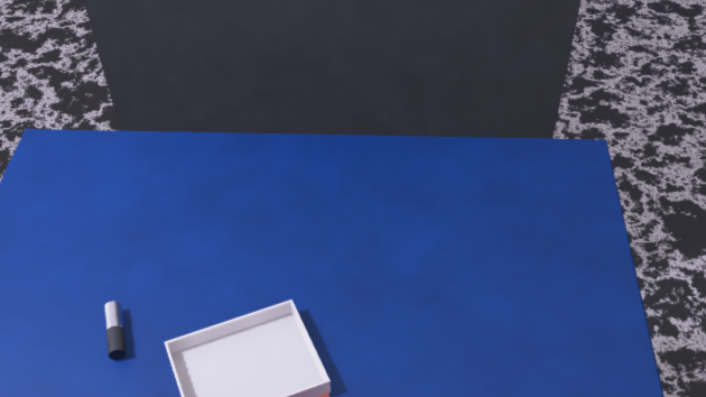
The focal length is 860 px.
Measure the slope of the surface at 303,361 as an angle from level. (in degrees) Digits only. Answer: 0
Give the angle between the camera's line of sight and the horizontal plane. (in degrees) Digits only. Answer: 46
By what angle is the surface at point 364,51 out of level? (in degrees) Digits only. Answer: 90
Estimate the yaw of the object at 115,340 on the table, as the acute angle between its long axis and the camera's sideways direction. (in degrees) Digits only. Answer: 75
